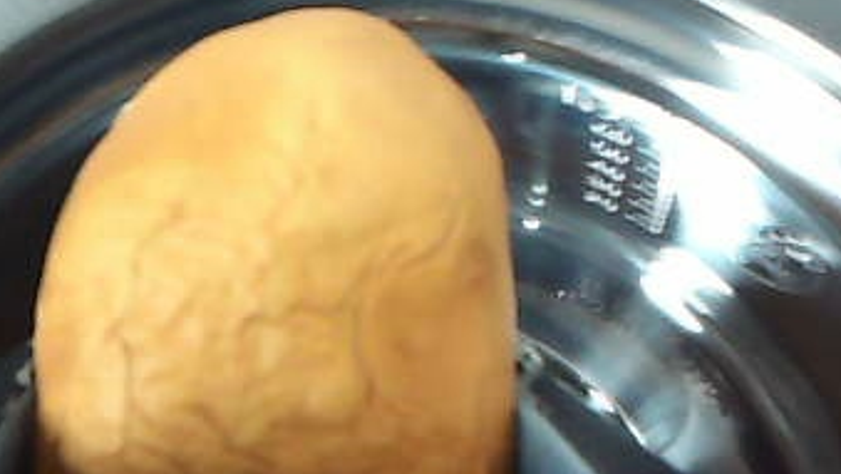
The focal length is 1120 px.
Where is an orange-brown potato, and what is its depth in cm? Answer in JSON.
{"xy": [276, 308], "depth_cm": 9.6}
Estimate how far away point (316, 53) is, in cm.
11.2
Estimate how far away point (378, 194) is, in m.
0.102
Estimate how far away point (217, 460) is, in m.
0.095
